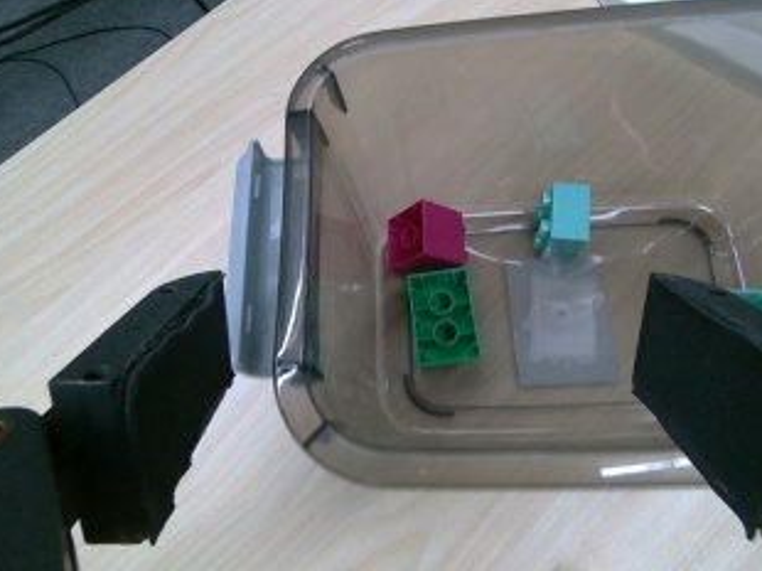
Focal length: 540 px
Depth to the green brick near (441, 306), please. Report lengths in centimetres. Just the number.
27.9

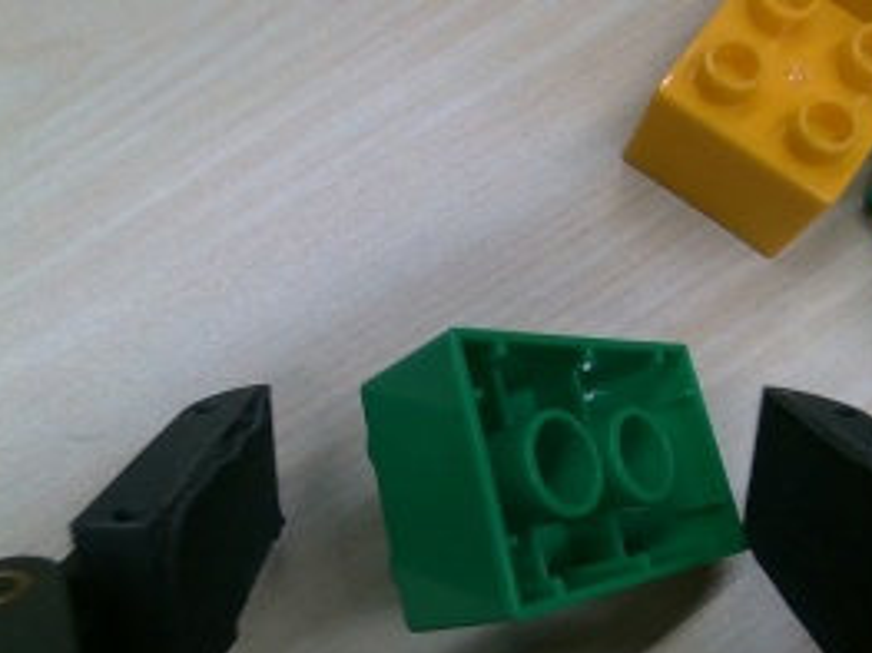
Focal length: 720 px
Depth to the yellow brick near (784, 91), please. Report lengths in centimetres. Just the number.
10.8

